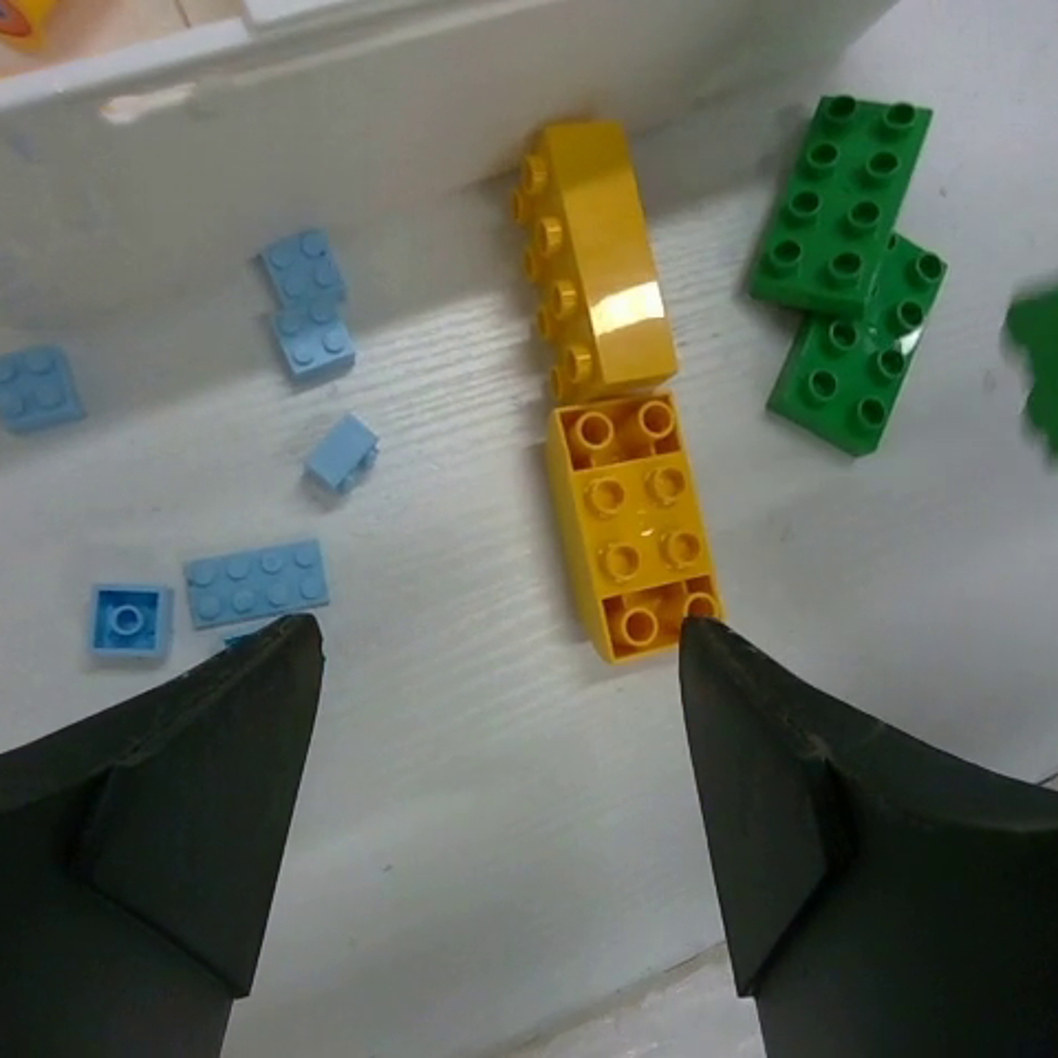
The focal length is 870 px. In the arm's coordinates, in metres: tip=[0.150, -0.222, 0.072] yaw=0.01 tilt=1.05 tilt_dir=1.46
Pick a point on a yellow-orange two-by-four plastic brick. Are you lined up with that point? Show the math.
Yellow-orange two-by-four plastic brick: pixel (620, 472)
Spot straight below the gripper: (463, 645)
Error right in the image ≈ 0.035 m
Error up in the image ≈ 0.042 m
Image right, in the arm's axes = (cos(yaw), sin(yaw)) = (cos(0.01), sin(0.01)) = (1.000, 0.010)
Image up, in the arm's axes = (-sin(yaw), cos(yaw)) = (-0.010, 1.000)
Move = error right × image right + error up × image up = 0.035 × (1.000, 0.010) + 0.042 × (-0.010, 1.000) = (0.035, 0.042) m
New position = tip + move = (0.150, -0.222) + (0.035, 0.042) = (0.185, -0.180) m
Length of the move = √(0.035² + 0.042²) = 0.055 m
Lined up (within 0.02 m)? 0.055 ≥ 0.02, so no
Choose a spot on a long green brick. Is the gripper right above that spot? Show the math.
Long green brick: pixel (836, 214)
Spot straight below the gripper: (463, 645)
Error right in the image ≈ 0.098 m
Error up in the image ≈ 0.117 m
Image right, in the arm's axes = (cos(yaw), sin(yaw)) = (cos(0.01), sin(0.01)) = (1.000, 0.010)
Image up, in the arm's axes = (-sin(yaw), cos(yaw)) = (-0.010, 1.000)
Move = error right × image right + error up × image up = 0.098 × (1.000, 0.010) + 0.117 × (-0.010, 1.000) = (0.097, 0.118) m
New position = tip + move = (0.150, -0.222) + (0.097, 0.118) = (0.247, -0.104) m
Length of the move = √(0.097² + 0.118²) = 0.153 m
Lined up (within 0.02 m)? 0.153 ≥ 0.02, so no
